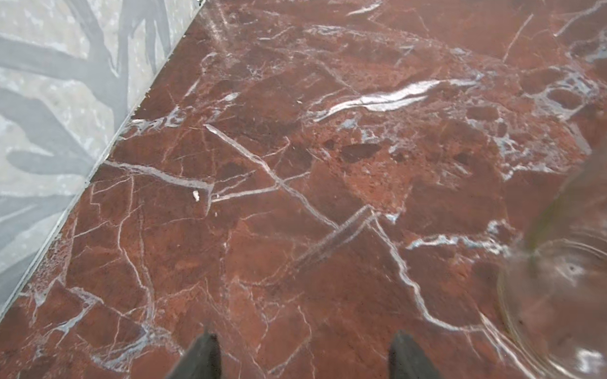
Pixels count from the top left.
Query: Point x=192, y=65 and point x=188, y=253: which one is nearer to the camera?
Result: point x=188, y=253
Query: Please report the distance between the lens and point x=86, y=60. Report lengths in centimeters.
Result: 31.1
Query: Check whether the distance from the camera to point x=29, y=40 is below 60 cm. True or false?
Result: true
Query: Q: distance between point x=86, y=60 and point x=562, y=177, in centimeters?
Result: 40.1
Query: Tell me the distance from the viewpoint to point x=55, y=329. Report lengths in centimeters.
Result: 21.2
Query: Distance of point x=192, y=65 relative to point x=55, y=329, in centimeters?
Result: 22.3
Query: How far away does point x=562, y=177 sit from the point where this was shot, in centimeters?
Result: 19.7
